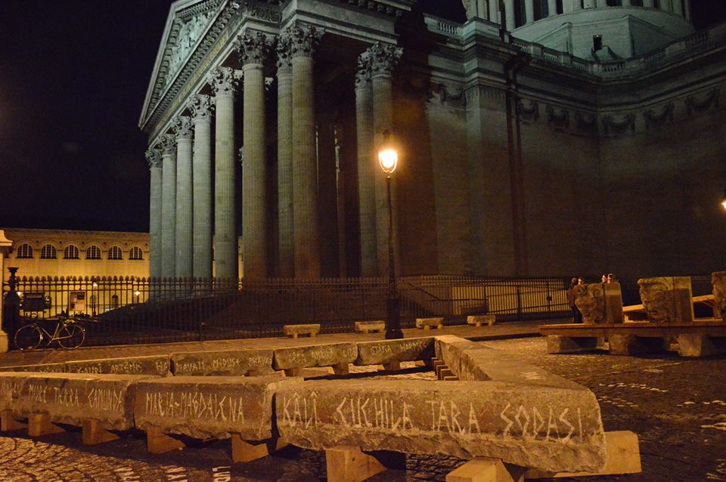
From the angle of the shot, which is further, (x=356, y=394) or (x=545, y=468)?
(x=356, y=394)

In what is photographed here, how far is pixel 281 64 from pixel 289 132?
3287 mm

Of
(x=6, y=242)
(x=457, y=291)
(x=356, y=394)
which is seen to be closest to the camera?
(x=356, y=394)

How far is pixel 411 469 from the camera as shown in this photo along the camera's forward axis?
4.75 meters

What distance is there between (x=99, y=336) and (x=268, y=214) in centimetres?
2231

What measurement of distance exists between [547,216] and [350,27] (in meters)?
18.4

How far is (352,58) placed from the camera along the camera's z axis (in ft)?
97.7

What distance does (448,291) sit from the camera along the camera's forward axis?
83.9ft

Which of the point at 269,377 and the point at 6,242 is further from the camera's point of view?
the point at 6,242

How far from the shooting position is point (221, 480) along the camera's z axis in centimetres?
469

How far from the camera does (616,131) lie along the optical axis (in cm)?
4188

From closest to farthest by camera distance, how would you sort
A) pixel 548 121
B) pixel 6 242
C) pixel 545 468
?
pixel 545 468 → pixel 6 242 → pixel 548 121

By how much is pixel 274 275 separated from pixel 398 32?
16.2 meters

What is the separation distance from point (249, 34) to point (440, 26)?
1274 centimetres

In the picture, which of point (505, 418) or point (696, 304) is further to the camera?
point (696, 304)

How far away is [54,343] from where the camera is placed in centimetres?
1571

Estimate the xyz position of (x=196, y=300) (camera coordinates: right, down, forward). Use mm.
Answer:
(-6519, 2321, 22422)

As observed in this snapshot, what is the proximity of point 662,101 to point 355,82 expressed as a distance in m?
23.7

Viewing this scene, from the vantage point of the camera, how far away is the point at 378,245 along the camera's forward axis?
91.1ft

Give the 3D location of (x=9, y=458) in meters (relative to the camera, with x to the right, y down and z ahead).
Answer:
(-3.44, 2.12, 5.59)

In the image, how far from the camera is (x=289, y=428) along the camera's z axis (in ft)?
15.2

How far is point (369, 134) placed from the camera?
28922 mm

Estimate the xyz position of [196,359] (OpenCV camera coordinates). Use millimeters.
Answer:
(-2458, 1744, 8453)
